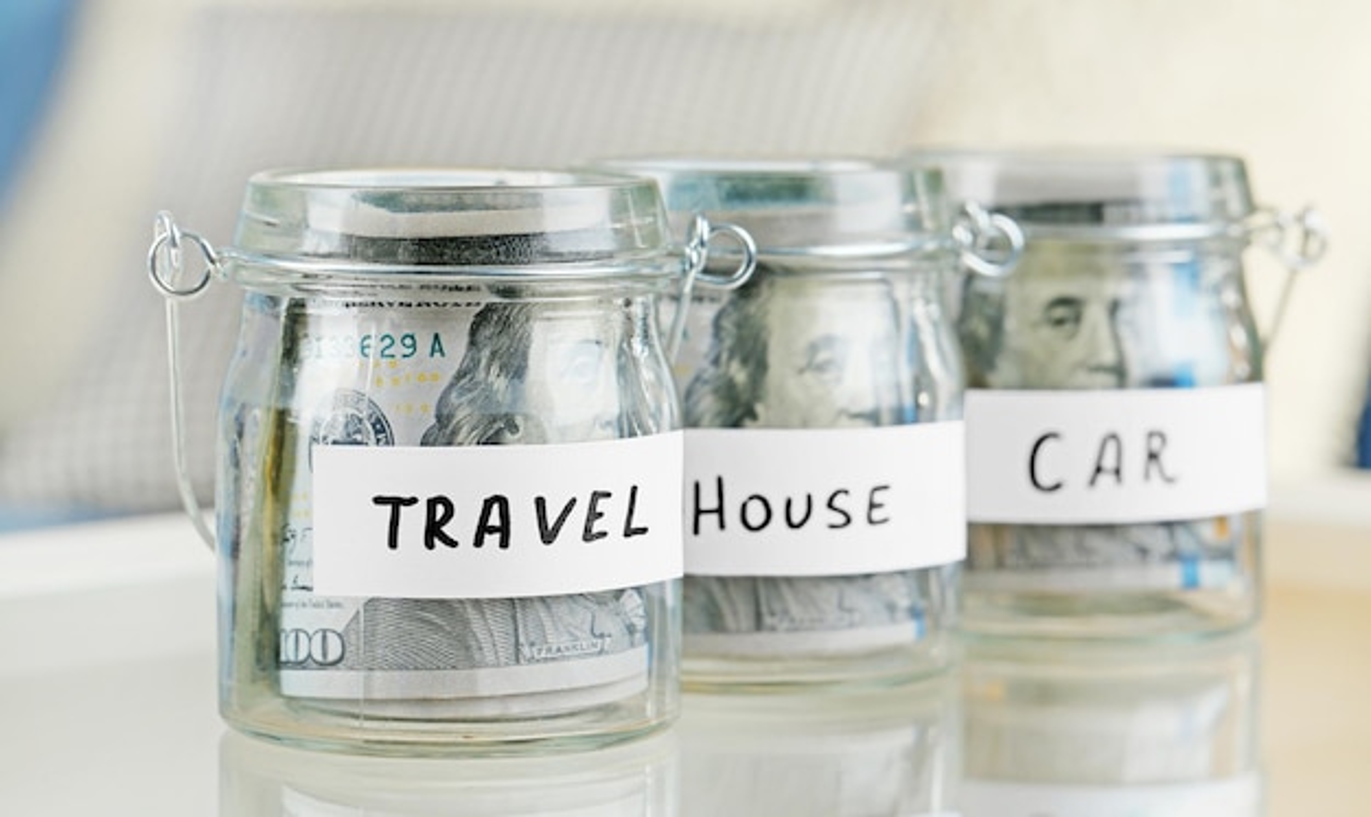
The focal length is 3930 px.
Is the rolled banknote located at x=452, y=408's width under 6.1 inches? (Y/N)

Y

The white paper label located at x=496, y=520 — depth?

24.8 inches, roughly.

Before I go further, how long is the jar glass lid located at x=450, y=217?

2.7 inches or so.

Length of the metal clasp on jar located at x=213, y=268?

I'd put the metal clasp on jar located at x=213, y=268 at 4.0 inches.

